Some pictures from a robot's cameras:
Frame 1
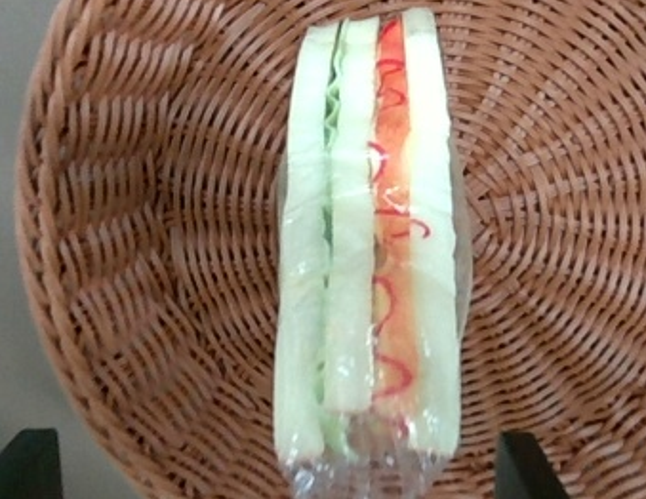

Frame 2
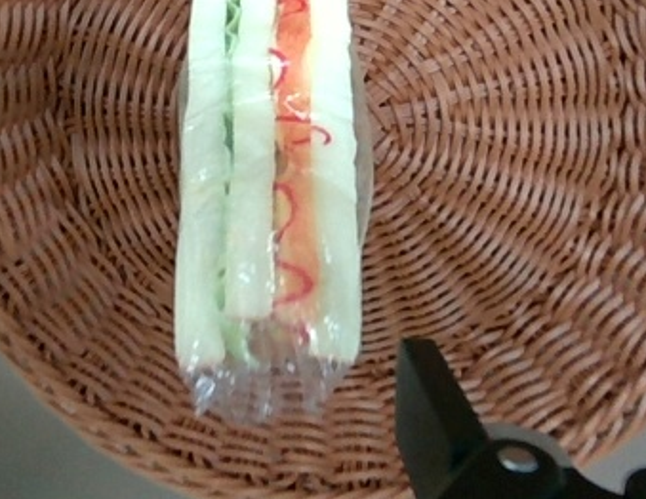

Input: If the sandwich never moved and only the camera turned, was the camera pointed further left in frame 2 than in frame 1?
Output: no
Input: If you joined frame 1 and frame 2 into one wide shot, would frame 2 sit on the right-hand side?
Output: yes
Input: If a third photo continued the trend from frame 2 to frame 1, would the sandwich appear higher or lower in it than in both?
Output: lower
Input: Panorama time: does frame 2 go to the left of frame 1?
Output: no
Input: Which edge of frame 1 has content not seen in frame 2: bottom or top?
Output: top
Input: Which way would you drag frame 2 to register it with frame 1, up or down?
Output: down
